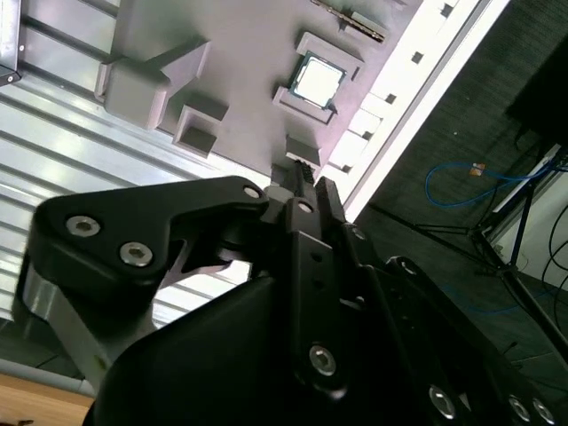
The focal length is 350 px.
> So which is further, point (327, 170) or point (195, 337)?
Options: point (195, 337) | point (327, 170)
point (327, 170)
> Depth-wise, point (308, 92) or point (122, 164): which comes first?
Options: point (308, 92) | point (122, 164)
point (308, 92)
> Can you measure point (308, 92) to point (550, 271)?
Options: 59.3 in | 33.6 in
59.3 in
> Estimate how far from the lens point (550, 271) is.
Options: 53.3 in | 35.0 in
53.3 in
> Range to point (466, 338)?
Options: 3.9 in | 10.7 in | 2.4 in | 6.5 in
3.9 in
> In this picture, how far from the camera is point (530, 121)?
Options: 26.6 in | 45.2 in | 15.7 in | 76.7 in
45.2 in
> How far is it from point (530, 121) over to point (195, 337)?
Options: 55.2 in | 33.1 in
55.2 in
> how far point (466, 338) from point (327, 170)
Options: 6.0 in | 19.5 in | 10.9 in
10.9 in
